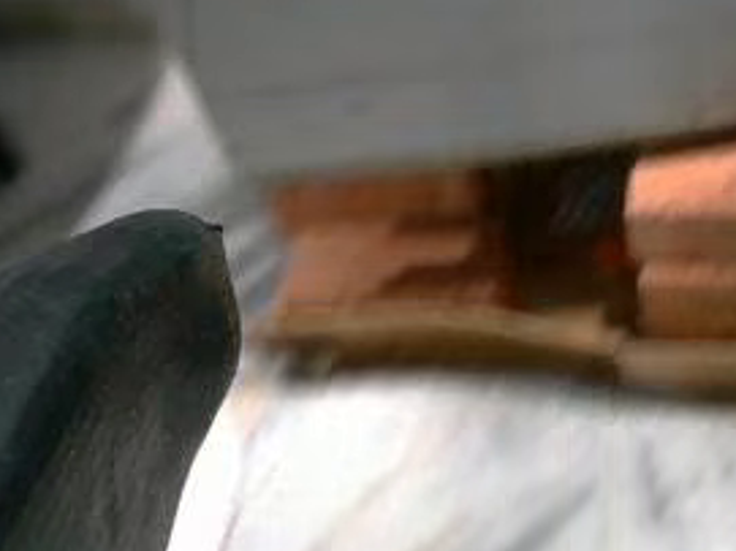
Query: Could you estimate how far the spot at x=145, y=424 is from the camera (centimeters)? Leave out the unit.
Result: 8.4
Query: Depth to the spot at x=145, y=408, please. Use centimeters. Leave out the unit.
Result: 8.4
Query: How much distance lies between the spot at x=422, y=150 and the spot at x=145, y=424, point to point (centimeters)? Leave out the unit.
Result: 81.6
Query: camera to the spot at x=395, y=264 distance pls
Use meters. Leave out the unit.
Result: 0.984
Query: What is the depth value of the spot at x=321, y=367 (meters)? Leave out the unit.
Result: 1.010
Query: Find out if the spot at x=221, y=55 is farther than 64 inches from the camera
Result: No
